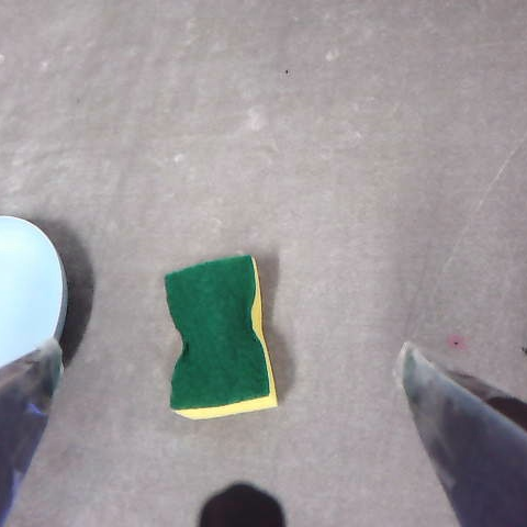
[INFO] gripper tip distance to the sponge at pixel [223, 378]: 19 cm
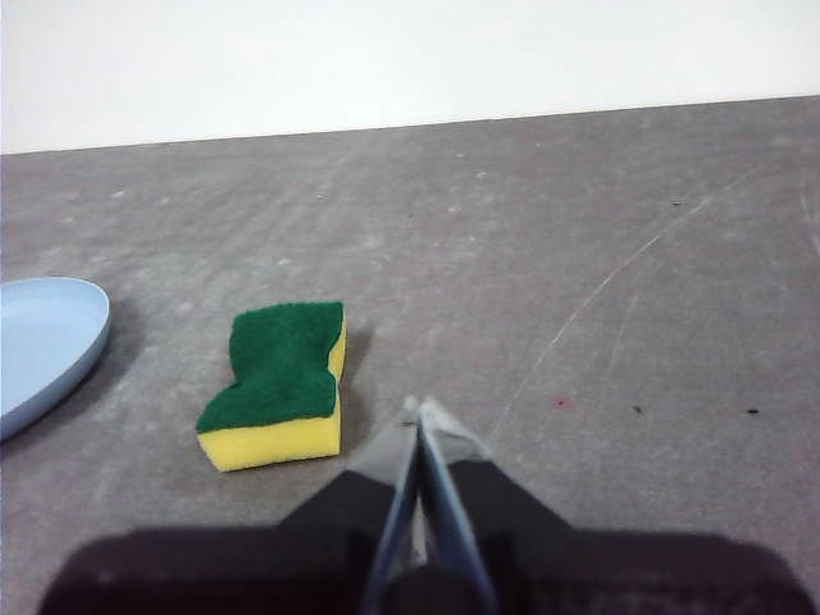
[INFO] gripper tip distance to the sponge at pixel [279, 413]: 16 cm
